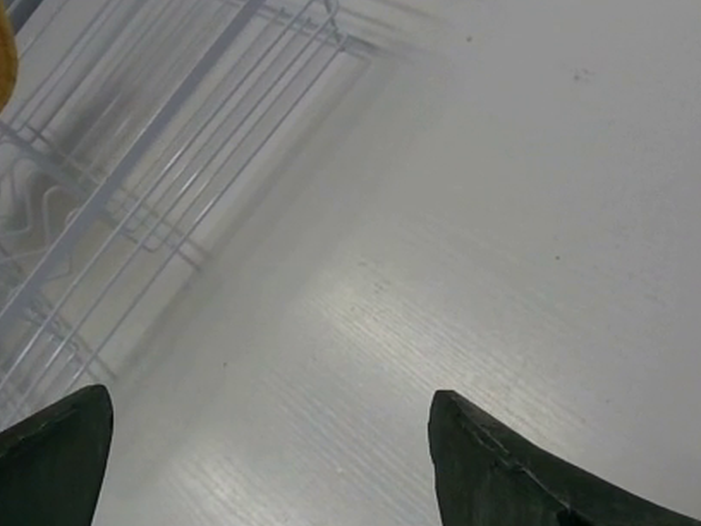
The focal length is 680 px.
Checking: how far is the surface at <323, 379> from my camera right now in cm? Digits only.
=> 40.7
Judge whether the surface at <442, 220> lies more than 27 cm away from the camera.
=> yes
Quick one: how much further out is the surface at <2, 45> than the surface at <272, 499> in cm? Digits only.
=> 15.2
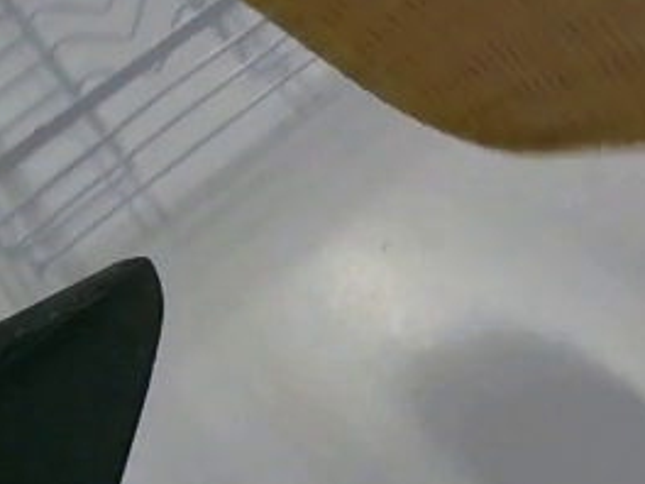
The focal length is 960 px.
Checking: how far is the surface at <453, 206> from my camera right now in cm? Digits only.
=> 50.5
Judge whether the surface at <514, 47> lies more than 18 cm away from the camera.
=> yes
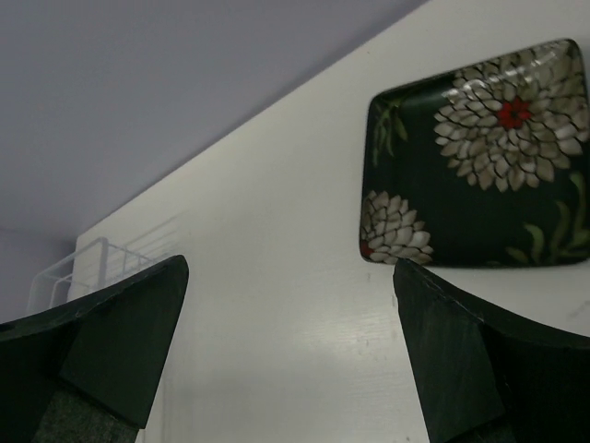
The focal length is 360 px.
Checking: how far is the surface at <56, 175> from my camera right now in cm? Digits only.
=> 68.0
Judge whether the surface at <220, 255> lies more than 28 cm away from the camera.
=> yes
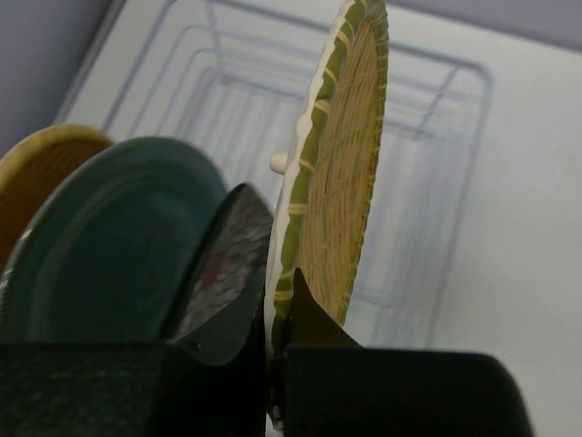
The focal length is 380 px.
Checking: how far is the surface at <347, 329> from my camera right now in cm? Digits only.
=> 38.5
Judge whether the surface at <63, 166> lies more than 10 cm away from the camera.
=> yes
